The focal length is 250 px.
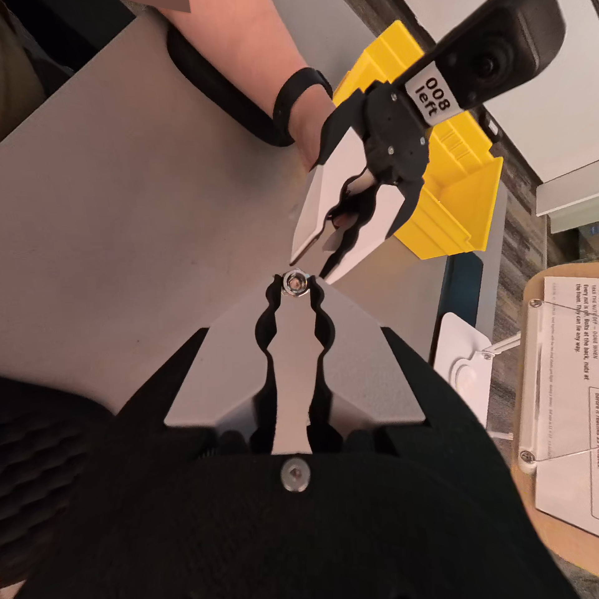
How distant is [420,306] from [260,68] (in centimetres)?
39.7

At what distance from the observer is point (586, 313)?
31.1cm

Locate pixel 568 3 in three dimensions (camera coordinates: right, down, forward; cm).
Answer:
(179.7, -197.8, 167.8)

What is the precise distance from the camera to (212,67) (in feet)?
0.974

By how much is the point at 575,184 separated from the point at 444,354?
3.366 m

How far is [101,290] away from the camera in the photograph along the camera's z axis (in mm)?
236

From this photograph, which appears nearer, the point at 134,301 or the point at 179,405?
the point at 179,405

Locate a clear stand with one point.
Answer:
[567, 389]

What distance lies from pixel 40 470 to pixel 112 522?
23.4 centimetres

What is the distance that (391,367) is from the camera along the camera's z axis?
3.09 inches

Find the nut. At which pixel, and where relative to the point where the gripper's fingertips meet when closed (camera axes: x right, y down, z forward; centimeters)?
(294, 284), offset (-0.1, 0.4, -0.3)

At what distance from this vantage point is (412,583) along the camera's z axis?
38mm

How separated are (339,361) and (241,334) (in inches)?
1.43

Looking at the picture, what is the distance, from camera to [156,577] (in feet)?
0.126

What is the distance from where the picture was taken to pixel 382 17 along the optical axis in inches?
70.88

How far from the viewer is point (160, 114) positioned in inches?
11.19

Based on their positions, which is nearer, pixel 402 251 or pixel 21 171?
pixel 21 171

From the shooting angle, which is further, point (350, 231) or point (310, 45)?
point (310, 45)

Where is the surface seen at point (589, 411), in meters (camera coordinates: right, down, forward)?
(0.314, 0.121, 0.273)
